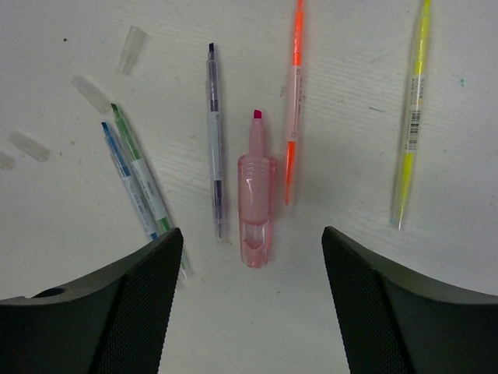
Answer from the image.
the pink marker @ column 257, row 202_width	1.0 inches.
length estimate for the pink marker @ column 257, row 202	4.5 inches.
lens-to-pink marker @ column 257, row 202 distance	8.5 inches.
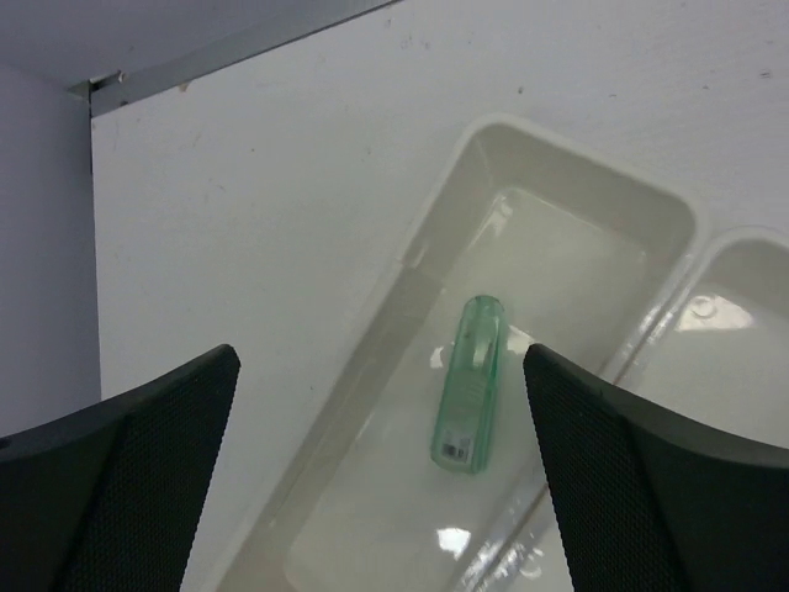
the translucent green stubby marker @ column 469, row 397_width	1.0 inches.
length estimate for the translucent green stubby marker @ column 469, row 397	3.3 inches.
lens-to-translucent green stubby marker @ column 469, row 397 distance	9.0 inches.
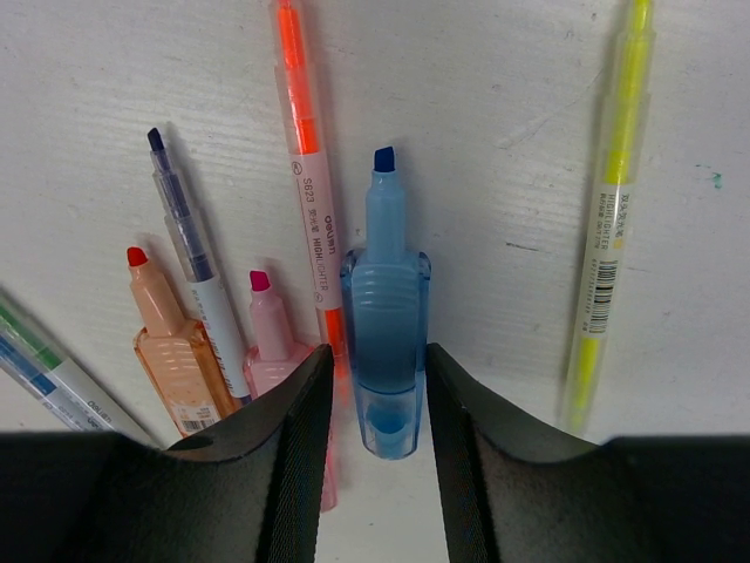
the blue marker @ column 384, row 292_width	1.0 inches.
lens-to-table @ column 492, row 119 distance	4.6 inches.
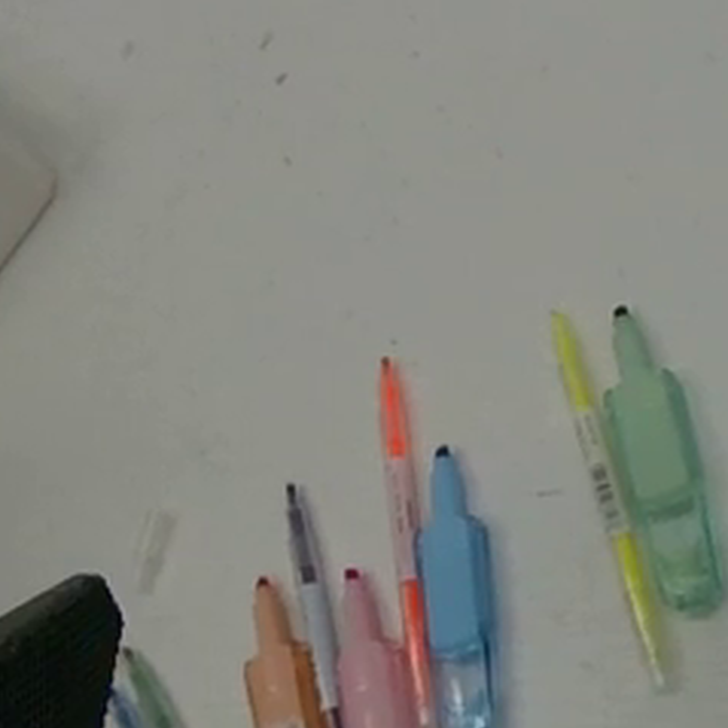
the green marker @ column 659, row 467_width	1.1 inches.
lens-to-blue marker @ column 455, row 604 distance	16.4 inches.
